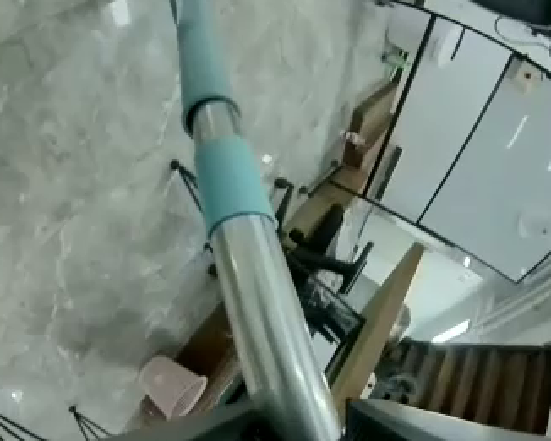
How far is pixel [152, 78] from where the picture was taken?
Answer:
24.9 inches
What's the depth of pixel [360, 240] in this frame?
Answer:
173.8 inches
For pixel [316, 49] and pixel [191, 382], how much farther from the camera is the first?
Answer:
6.2 inches
How far away does pixel [347, 276] sit from the point where this was shot?
Answer:
39.0 inches
Let me check the distance from pixel [347, 276] to pixel [360, 240].
Answer:
143.3 inches
Is pixel [499, 97] or pixel [433, 384] the nearer one?
Answer:
Pixel [499, 97]
Between pixel [316, 49] and pixel [433, 384], how far is it?
Answer:
138.4 inches
